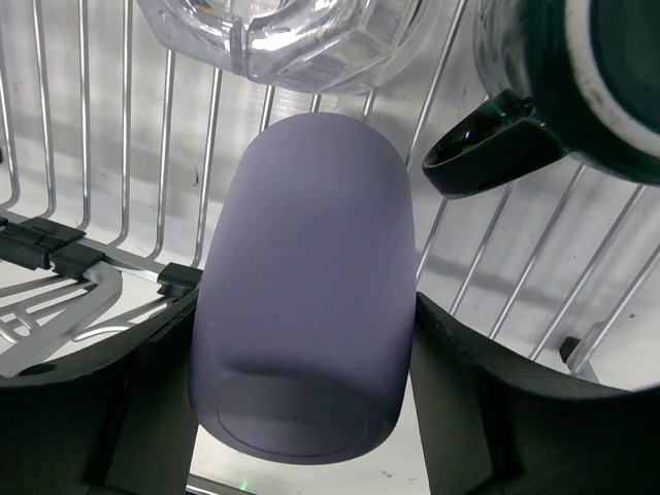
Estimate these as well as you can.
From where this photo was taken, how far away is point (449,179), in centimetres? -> Roughly 12.6 cm.
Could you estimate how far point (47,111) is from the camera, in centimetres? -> Approximately 25.8 cm.
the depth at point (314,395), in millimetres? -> It's 98 mm away.
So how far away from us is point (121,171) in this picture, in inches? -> Estimated at 10.6 in.
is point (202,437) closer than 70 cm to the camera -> yes
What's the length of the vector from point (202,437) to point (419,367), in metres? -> They're about 0.319 m apart.
